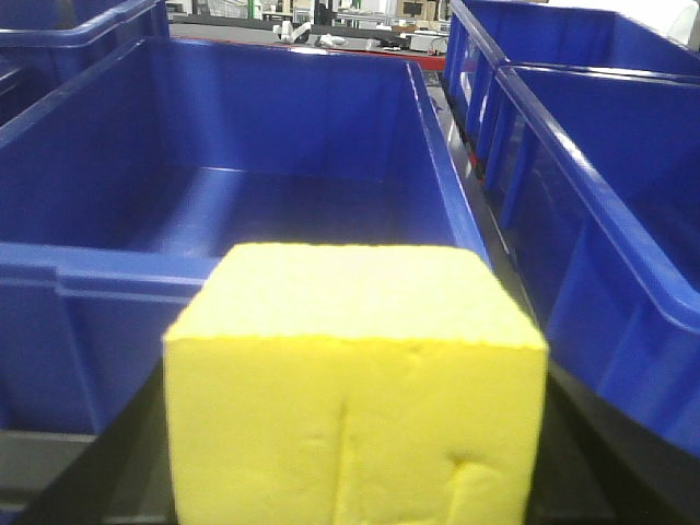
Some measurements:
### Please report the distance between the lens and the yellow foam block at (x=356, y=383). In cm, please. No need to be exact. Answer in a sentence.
The z-distance from the camera to the yellow foam block at (x=356, y=383) is 7 cm.

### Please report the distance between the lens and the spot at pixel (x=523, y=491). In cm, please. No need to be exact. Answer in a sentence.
The z-distance from the camera to the spot at pixel (x=523, y=491) is 8 cm.

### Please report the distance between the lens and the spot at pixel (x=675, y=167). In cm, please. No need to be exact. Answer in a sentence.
The z-distance from the camera to the spot at pixel (x=675, y=167) is 72 cm.

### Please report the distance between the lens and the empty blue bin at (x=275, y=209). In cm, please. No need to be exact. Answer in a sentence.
The z-distance from the camera to the empty blue bin at (x=275, y=209) is 68 cm.

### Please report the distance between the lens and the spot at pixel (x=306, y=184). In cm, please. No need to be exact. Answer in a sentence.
The z-distance from the camera to the spot at pixel (x=306, y=184) is 74 cm.

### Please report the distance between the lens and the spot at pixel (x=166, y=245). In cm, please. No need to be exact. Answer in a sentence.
The z-distance from the camera to the spot at pixel (x=166, y=245) is 60 cm.

